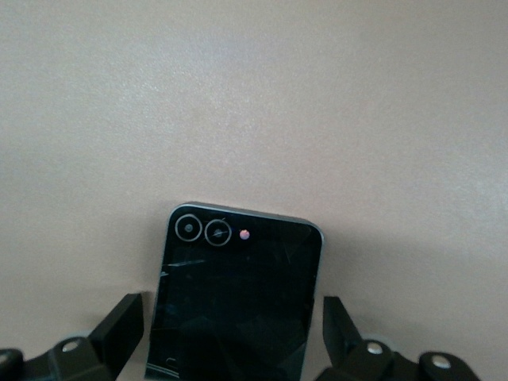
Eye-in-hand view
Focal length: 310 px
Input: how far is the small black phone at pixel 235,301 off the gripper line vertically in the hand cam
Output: Up 1.1 cm
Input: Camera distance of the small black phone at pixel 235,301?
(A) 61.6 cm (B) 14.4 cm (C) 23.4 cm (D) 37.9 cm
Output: B
